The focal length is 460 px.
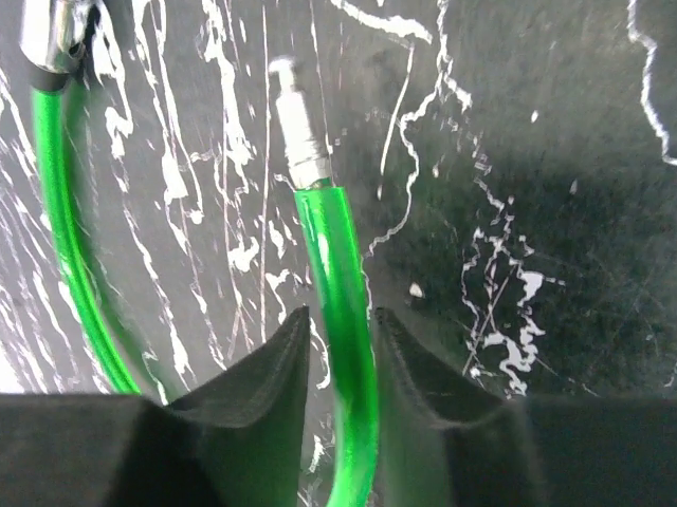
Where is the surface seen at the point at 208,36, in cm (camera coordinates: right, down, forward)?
(-4.5, -7.6, 16.1)

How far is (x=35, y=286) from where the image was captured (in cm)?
37.0

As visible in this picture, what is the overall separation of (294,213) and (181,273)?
0.299 feet

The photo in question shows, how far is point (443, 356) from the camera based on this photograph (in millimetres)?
150

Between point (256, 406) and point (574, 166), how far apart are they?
8.9 cm

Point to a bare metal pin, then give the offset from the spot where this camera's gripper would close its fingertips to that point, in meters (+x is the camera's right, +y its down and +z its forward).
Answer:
[299, 132], offset (-0.007, -0.056, -0.010)

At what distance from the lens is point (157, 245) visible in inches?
9.20

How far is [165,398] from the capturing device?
298mm

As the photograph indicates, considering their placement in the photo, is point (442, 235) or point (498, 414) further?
point (442, 235)

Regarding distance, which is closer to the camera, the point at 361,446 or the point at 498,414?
the point at 498,414

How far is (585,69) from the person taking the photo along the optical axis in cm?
9.9

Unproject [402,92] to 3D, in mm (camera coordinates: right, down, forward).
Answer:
(18, -44, 126)

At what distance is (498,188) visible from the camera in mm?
120

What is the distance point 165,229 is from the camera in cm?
22.4

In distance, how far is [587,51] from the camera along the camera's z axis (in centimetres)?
9.7

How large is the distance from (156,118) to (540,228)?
0.160 metres

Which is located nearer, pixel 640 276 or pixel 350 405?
pixel 640 276

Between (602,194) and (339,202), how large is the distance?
6.5 cm
